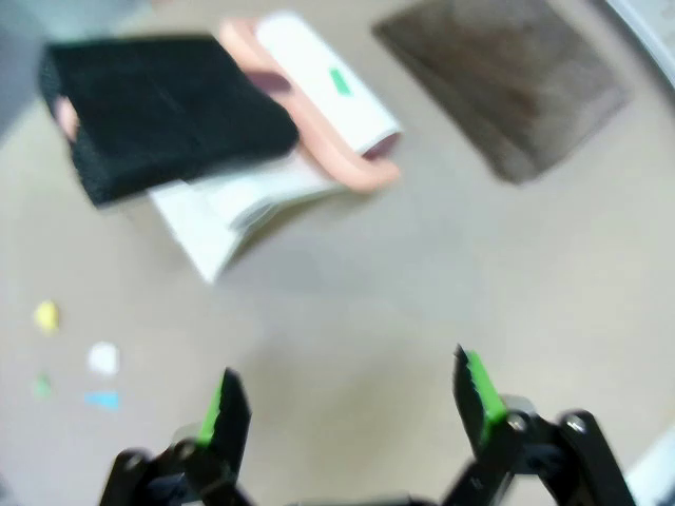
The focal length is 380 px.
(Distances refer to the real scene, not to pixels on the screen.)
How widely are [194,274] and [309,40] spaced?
0.16 meters

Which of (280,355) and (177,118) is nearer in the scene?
(177,118)

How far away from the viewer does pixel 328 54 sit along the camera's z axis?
0.19 metres

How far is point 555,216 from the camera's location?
9.71 inches

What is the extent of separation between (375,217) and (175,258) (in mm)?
137

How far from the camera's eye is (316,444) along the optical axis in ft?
0.78

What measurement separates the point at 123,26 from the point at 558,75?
1.220 ft

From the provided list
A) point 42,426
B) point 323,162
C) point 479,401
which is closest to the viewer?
point 479,401

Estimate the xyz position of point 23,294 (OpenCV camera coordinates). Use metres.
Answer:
(-0.266, 0.018, 0.236)

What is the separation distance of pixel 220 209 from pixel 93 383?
7.65 inches

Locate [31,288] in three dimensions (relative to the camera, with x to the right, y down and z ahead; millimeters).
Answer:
(-256, 13, 236)

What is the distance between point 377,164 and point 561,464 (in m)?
0.16

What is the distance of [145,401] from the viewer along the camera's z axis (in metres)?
0.24

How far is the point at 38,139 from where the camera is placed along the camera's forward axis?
24.2cm

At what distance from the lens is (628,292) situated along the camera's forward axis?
0.810ft

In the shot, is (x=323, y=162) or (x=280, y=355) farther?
(x=280, y=355)

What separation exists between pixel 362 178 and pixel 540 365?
0.609ft

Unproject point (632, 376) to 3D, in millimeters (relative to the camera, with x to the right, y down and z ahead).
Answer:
(240, 87, 246)

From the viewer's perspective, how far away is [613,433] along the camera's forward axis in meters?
0.24

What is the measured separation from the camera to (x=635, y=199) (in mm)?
249

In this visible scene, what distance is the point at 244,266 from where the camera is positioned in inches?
9.50

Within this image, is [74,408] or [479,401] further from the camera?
[74,408]

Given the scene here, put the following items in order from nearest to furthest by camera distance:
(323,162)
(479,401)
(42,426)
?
(479,401)
(323,162)
(42,426)
